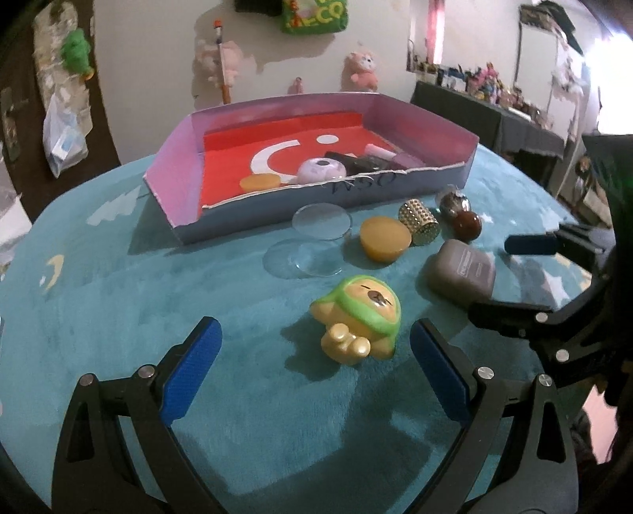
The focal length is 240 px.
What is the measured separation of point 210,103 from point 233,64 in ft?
0.821

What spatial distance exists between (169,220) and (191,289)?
55mm

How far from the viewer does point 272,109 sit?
31.6 centimetres

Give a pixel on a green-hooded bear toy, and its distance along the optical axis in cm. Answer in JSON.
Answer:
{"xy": [358, 316], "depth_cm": 10.3}

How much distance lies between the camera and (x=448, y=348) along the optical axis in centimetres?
7.9

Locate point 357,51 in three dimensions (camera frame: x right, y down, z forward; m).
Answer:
(0.236, -1.099, 0.989)

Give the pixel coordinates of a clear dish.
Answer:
(321, 222)

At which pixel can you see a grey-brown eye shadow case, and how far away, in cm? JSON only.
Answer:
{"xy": [461, 273], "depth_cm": 13.7}

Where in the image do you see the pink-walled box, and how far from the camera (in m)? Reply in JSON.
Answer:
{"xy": [178, 190], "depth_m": 0.193}

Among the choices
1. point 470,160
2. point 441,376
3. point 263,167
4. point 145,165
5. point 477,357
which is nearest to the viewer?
point 441,376

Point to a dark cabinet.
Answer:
(514, 127)

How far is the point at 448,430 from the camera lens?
8.7 centimetres

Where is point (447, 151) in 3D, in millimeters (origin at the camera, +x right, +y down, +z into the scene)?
(167, -127, 256)

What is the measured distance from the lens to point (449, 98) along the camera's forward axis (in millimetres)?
990

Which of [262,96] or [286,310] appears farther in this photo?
[262,96]

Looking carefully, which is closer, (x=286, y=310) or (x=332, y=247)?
(x=286, y=310)

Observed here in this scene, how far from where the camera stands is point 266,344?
0.420 feet

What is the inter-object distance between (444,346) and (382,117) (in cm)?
38.9

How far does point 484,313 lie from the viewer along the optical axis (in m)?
0.111

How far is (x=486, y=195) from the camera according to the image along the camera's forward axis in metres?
0.242

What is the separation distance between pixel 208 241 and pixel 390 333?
0.153 metres

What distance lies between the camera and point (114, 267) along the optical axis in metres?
0.166
